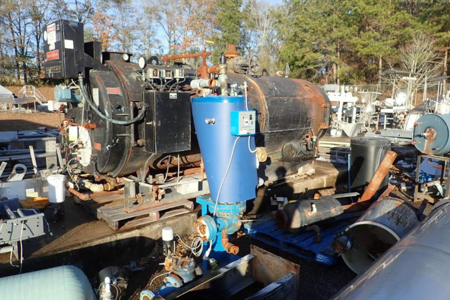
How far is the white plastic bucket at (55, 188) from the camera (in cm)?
443.0
